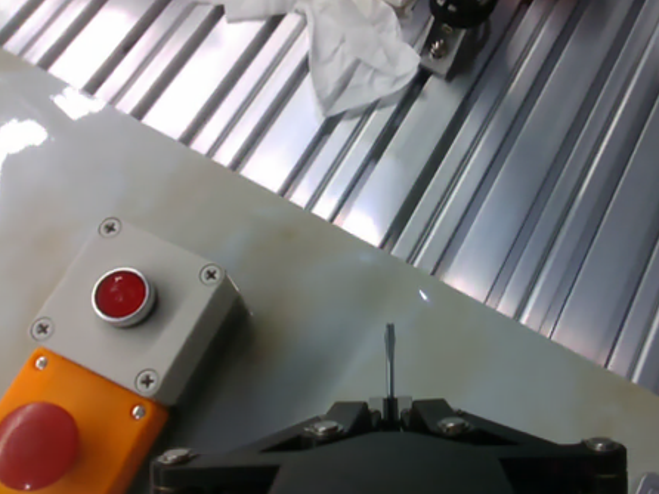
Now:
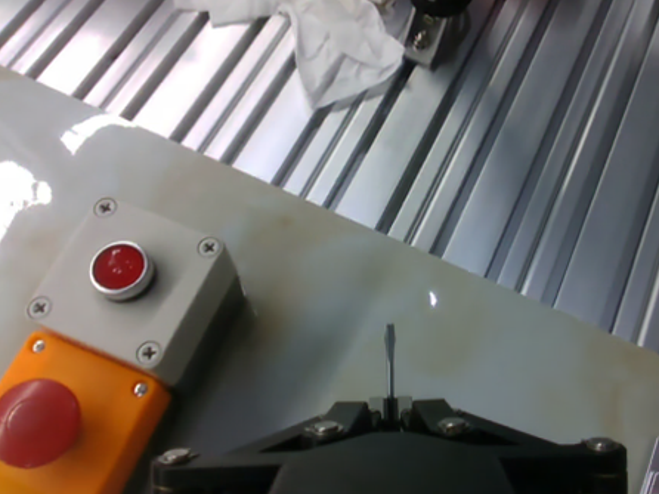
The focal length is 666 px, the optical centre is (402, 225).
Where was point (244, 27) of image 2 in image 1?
[259, 24]
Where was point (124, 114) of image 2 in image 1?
[136, 112]
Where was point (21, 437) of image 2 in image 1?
[19, 460]
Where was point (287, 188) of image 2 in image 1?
[294, 198]
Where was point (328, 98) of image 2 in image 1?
[340, 106]
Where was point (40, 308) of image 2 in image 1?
[43, 329]
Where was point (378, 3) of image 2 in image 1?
[397, 6]
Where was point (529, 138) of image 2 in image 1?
[541, 158]
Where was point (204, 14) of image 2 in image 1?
[220, 7]
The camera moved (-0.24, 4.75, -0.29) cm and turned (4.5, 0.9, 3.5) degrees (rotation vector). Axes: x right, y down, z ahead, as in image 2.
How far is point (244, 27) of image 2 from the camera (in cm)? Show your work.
In image 1: (259, 24)
Lens distortion: small
With the camera's turn undone = (259, 24) rotated by (-4.5, -0.9, -3.5) degrees = (241, 88)
Disparity in y = 88 - 27 = 61 px
Pixels from centre = 88 - 225 = -137 px
Depth = (focal length * move down - pixels from centre * move ahead) / disparity = (666 * 4.75 - (-137) * (-0.29)) / 61 = (3163.5 - 39.73) / 61 = 3123.77 / 61 = 51.2 cm
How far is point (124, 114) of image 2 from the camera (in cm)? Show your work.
In image 1: (136, 112)
Lens distortion: small
With the camera's turn undone = (136, 112) rotated by (-4.5, -0.9, -3.5) degrees = (122, 181)
Disparity in y = 181 - 114 = 67 px
Pixels from centre = 181 - 225 = -44 px
Depth = (focal length * move down - pixels from centre * move ahead) / disparity = (666 * 4.75 - (-44) * (-0.29)) / 67 = (3163.5 - 12.76) / 67 = 3150.74 / 67 = 47.0 cm
